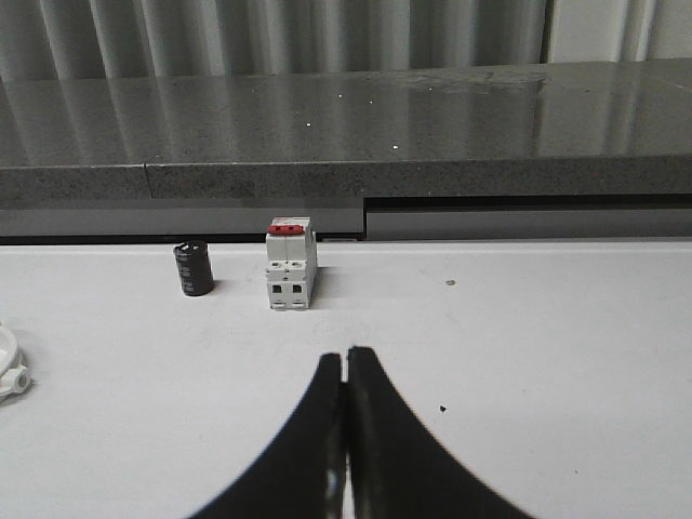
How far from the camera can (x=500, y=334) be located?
43.0cm

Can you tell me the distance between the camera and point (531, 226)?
0.576 metres

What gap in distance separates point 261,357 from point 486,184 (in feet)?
0.923

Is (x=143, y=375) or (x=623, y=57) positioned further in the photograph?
(x=623, y=57)

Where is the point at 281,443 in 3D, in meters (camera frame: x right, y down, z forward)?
(-0.009, 0.029, 0.078)

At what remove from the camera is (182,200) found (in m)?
0.580

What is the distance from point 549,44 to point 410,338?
83.8 cm

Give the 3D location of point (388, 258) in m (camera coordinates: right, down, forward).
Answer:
(0.048, 0.013, 0.556)

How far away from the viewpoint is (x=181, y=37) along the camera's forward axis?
1.092m

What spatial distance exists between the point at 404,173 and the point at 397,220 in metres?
0.065

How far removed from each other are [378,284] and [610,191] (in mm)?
247

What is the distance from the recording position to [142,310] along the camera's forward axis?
0.491 meters

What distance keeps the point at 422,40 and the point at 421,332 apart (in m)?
0.784

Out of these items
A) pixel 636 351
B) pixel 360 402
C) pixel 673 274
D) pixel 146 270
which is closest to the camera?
pixel 360 402

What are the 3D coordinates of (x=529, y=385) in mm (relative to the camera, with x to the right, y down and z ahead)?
(131, 97, 376)

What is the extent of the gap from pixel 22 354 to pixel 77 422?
4.58 inches

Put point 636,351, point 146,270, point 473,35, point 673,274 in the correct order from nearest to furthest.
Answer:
point 636,351 < point 673,274 < point 146,270 < point 473,35

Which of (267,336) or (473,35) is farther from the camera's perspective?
(473,35)

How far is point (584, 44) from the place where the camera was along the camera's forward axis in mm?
1029

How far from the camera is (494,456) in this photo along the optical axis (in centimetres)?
32.3

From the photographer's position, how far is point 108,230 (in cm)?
61.9

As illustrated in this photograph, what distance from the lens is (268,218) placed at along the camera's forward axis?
0.595 m

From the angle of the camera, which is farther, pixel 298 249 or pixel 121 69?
pixel 121 69
